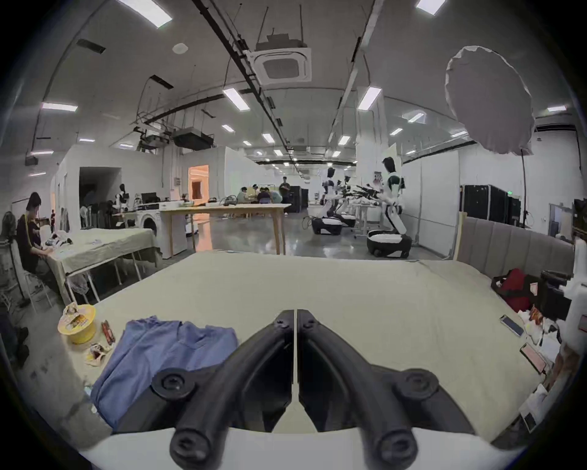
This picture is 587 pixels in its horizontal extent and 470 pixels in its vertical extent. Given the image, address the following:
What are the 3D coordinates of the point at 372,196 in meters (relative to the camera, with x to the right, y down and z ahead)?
(1.151, -0.563, 2.332)

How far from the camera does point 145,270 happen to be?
165.5 cm

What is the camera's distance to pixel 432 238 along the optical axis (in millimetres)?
2518

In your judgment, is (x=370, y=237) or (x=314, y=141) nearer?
(x=370, y=237)

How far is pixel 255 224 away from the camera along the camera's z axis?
18.435 feet

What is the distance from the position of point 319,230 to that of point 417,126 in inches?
293.48

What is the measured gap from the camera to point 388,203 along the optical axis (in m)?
2.240

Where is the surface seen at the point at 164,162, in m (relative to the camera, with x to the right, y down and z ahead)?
(-5.577, -3.144, 5.765)

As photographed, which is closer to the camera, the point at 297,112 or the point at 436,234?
the point at 436,234

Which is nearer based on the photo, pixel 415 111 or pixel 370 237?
pixel 370 237

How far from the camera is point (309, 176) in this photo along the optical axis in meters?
8.059

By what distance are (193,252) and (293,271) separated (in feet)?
7.614

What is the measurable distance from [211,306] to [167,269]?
52.9 cm

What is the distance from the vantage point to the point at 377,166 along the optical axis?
17.170ft

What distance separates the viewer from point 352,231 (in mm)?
4355

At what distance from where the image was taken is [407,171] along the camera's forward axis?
3.232 metres

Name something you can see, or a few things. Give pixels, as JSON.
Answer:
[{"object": "yellow tub", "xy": [77, 322]}]

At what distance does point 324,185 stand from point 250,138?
6.095 metres
